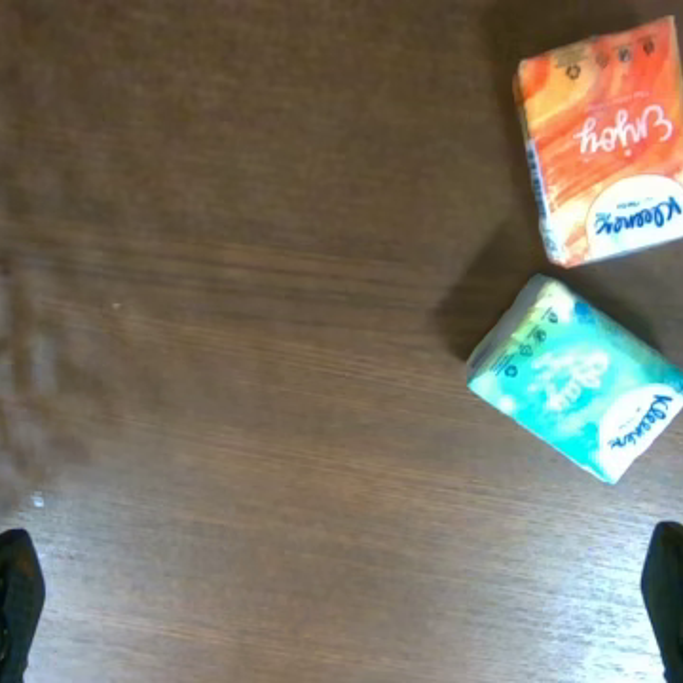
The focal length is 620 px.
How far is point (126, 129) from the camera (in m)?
0.254
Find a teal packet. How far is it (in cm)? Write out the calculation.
Position in the image: (562, 369)
Edges: (498, 324), (657, 437)
Size in the image = sqrt((657 - 498)^2 + (437 - 324)^2) = 195 px
Physical size: about 7.6 cm
Depth = focal length * physical size / size in the image = 620 * 7.6 / 195 = 24.2 cm
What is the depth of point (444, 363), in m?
0.268
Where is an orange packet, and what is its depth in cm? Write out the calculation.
Position in the image: (600, 93)
Edges: (591, 39), (630, 251)
Size in the image = sqrt((630 - 591)^2 + (251 - 39)^2) = 216 px
Physical size: about 7.5 cm
Depth = focal length * physical size / size in the image = 620 * 7.5 / 216 = 21.5 cm
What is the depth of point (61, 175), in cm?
26.0
